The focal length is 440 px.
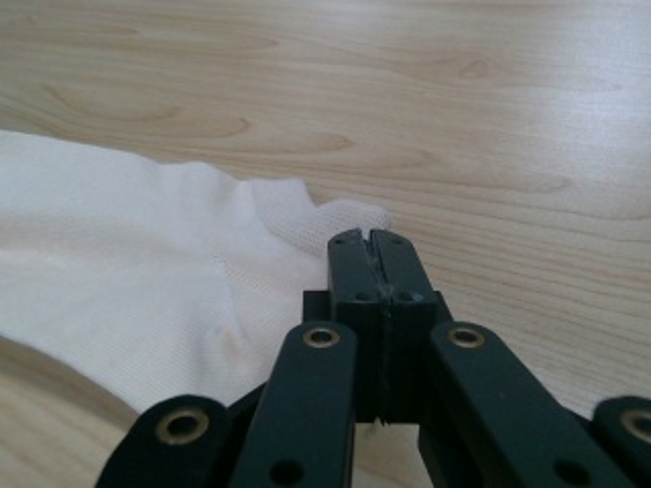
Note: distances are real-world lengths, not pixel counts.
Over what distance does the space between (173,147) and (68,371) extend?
0.107 metres

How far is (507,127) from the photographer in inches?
6.93

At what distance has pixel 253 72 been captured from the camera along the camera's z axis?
22.7cm

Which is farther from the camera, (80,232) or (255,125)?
(255,125)

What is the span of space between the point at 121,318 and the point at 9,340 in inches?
1.98

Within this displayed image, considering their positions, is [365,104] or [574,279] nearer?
[574,279]

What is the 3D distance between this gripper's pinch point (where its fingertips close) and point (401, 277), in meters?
0.025

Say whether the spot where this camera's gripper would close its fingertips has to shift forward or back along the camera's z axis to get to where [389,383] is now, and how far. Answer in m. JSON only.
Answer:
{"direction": "back", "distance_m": 0.033}

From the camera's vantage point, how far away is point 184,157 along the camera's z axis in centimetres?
19.7

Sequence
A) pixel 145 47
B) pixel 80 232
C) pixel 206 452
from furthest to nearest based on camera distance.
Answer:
pixel 145 47, pixel 80 232, pixel 206 452

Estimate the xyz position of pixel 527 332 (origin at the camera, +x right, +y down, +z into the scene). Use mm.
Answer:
(59, 26, 128)

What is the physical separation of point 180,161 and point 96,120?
0.214 feet

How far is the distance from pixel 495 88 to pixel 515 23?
0.052 m

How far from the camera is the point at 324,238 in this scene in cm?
14.9

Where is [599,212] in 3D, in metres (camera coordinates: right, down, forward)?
(0.092, -0.011, 0.147)

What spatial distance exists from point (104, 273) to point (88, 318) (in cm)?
2.4

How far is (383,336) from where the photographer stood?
8.0cm

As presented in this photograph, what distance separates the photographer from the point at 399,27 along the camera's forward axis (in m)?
0.229

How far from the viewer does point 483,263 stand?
0.143 meters

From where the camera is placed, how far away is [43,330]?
0.139 metres

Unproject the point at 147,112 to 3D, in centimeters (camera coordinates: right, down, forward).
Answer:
(-8.9, -6.6, 22.1)

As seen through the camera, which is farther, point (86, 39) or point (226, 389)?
point (86, 39)

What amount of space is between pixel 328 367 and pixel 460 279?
0.286 ft

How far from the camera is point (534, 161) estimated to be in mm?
164

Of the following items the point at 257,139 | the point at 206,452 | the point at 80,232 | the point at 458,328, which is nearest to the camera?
the point at 206,452

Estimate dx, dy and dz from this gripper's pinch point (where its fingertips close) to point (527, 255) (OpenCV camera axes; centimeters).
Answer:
(5.5, -0.3, 3.0)

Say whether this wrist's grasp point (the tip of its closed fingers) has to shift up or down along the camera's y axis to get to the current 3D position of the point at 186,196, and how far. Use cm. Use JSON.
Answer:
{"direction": "up", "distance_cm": 2.5}
